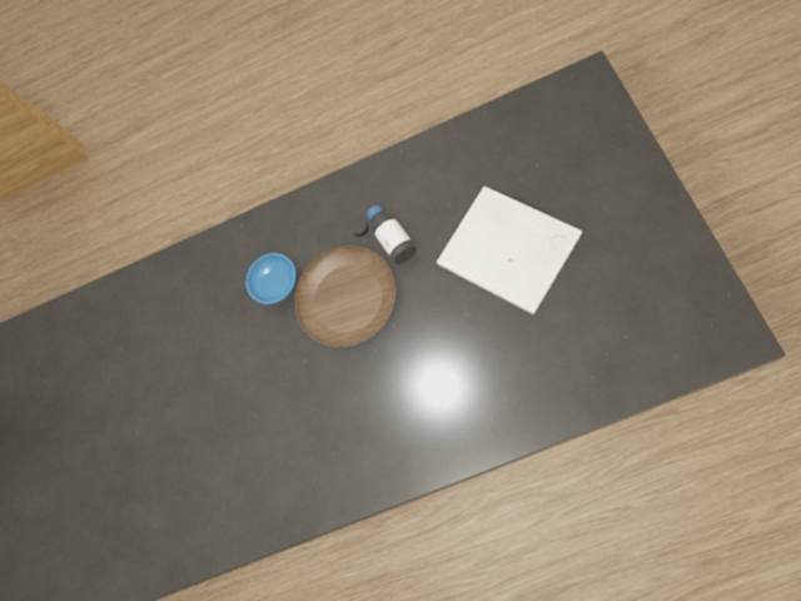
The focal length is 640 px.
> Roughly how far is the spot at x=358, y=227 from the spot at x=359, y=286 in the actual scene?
11 centimetres
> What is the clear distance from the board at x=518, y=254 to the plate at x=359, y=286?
8 centimetres
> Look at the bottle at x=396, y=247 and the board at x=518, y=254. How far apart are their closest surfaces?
4 centimetres
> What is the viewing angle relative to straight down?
22 deg
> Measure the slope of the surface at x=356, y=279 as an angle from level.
0 deg
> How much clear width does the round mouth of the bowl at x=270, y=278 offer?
9 centimetres
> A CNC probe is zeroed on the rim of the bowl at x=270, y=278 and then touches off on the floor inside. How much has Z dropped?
2 centimetres
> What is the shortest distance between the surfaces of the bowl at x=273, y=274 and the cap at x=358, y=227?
12 centimetres
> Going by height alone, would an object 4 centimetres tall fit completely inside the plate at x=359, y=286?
no
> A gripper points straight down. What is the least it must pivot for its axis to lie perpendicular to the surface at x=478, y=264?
0 deg
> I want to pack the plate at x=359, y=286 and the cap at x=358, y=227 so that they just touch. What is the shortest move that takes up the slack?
3 centimetres
